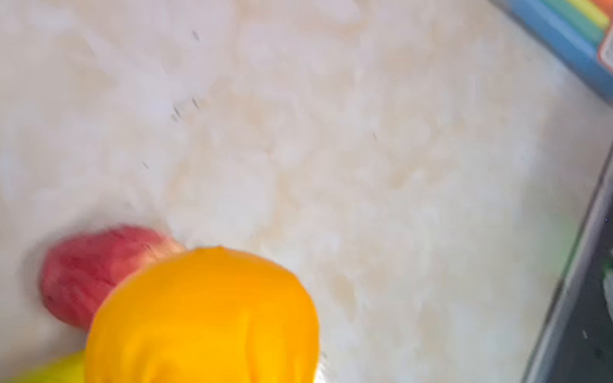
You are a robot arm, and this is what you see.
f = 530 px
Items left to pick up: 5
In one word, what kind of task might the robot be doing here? Sorting
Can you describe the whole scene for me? A pale, marbled surface with beige patches fills most of the view. Near the bottom left are a smooth orange-yellow rounded shape, a reddish rounded object and a bit of something yellow-green. A dark item with a grey edge sits at the right, and something with colourful stripes pokes into the top right corner.
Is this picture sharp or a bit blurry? It is fairly bright but noticeably blurry, especially toward the edges.
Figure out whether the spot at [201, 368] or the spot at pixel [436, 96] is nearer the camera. the spot at [201, 368]
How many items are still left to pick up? 5 items
